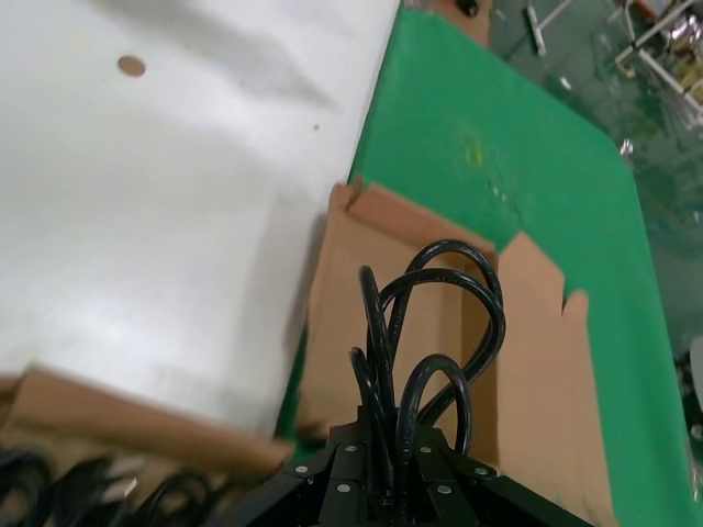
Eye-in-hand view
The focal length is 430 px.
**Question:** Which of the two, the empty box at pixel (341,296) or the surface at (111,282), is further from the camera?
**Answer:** I think the empty box at pixel (341,296).

